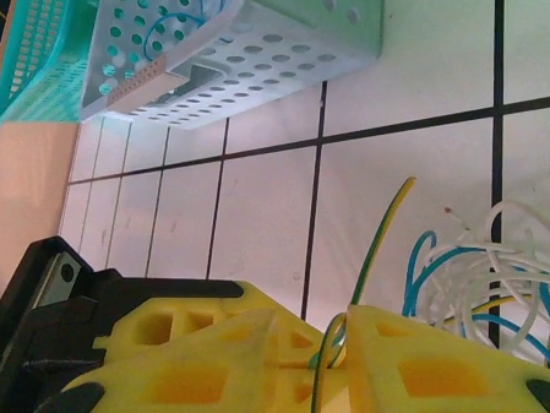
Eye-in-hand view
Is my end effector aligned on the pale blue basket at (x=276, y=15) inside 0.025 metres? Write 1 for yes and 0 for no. 0
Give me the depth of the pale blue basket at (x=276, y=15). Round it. 0.19 metres
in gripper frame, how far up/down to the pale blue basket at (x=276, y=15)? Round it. up by 0.04 metres
